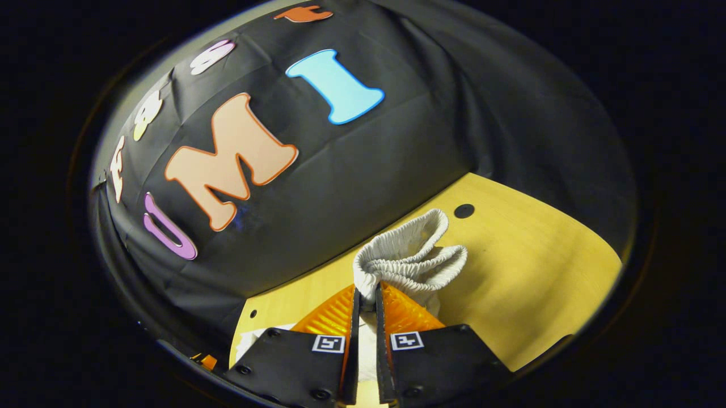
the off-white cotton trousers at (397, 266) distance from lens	6.0 inches
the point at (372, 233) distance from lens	22.4 inches
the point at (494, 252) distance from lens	10.4 inches
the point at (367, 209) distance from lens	21.0 inches
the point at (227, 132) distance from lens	13.6 inches
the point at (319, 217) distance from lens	19.9 inches
